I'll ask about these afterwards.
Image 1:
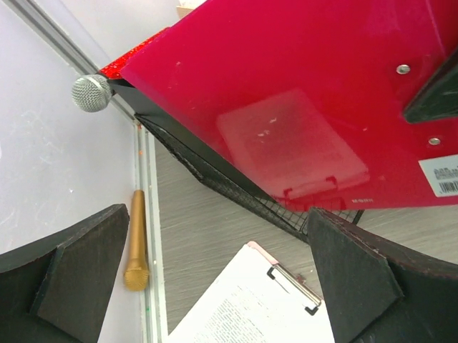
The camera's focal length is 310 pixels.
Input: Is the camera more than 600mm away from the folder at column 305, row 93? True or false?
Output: false
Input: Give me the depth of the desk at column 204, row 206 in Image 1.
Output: 621mm
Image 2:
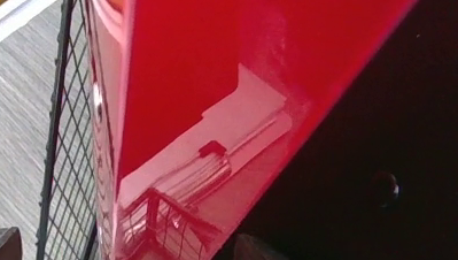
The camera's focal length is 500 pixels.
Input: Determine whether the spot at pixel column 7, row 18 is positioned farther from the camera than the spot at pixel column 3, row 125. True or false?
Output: true
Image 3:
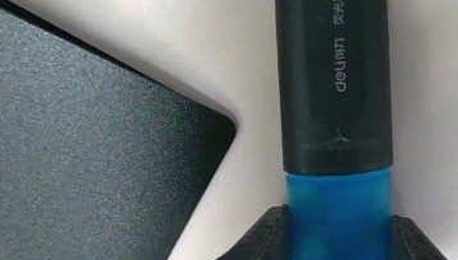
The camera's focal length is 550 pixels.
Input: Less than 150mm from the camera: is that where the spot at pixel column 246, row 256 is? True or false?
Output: true
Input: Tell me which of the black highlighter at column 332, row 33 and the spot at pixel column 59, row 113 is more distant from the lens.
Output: the spot at pixel column 59, row 113
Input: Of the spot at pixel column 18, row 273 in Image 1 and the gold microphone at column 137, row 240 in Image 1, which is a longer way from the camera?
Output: the gold microphone at column 137, row 240 in Image 1
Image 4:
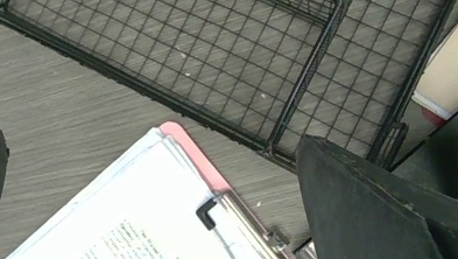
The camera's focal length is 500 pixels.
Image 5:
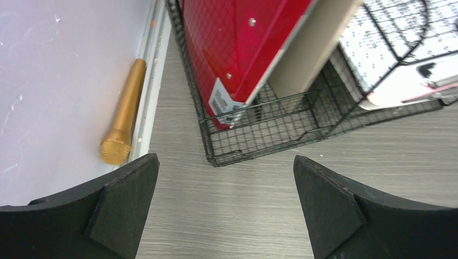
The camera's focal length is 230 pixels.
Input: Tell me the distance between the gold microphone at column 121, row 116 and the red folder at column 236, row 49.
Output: 267mm
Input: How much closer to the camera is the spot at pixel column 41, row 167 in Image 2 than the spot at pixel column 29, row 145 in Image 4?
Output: 64mm
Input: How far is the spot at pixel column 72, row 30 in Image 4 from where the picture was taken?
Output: 376mm
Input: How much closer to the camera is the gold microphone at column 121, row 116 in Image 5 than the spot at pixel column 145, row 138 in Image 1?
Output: 348mm
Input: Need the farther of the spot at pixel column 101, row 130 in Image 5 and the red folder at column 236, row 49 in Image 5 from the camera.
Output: the spot at pixel column 101, row 130 in Image 5
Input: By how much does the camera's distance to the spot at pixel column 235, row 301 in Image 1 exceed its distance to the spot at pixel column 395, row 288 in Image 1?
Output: 446mm
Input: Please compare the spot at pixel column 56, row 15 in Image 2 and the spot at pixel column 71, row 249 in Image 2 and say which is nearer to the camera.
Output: the spot at pixel column 71, row 249 in Image 2
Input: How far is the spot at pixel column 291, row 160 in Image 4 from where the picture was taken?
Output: 343mm
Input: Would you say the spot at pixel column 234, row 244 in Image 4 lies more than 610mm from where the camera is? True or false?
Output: false
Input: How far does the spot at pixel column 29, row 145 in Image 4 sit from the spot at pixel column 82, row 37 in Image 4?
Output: 93mm
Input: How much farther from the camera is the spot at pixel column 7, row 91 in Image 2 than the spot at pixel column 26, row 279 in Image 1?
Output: 265mm
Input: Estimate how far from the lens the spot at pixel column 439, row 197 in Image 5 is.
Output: 346mm
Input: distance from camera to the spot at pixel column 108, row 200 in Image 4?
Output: 359mm
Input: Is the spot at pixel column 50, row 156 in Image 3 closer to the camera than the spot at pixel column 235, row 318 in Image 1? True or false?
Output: true
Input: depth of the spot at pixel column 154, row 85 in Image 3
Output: 142mm
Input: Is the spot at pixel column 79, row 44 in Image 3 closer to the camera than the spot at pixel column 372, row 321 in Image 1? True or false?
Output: false
